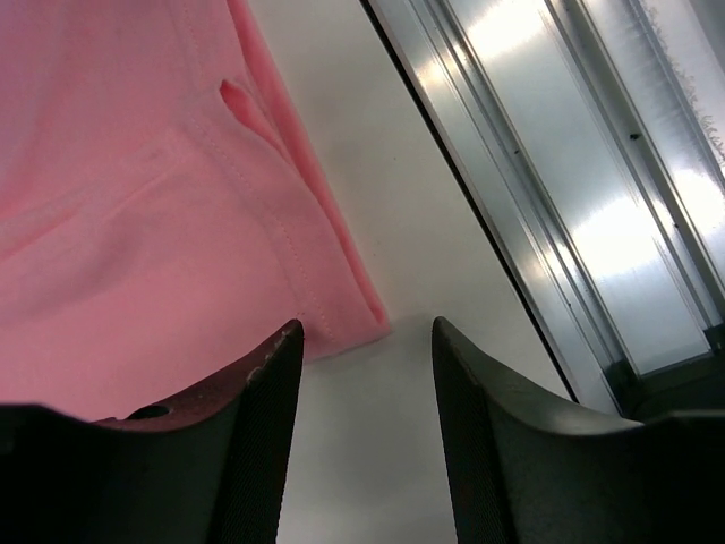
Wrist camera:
The 3D distance between the spot at column 215, row 444 and the spot at column 653, row 84 comes to 13.8 cm.
The 3D distance between the spot at column 50, row 128 and the spot at column 102, row 393 comes to 11.3 cm.
The 3D distance between the spot at column 84, row 201 and the spot at column 485, row 380 comes to 16.9 cm.
The camera sees the spot at column 215, row 444 at a depth of 6.7 cm.
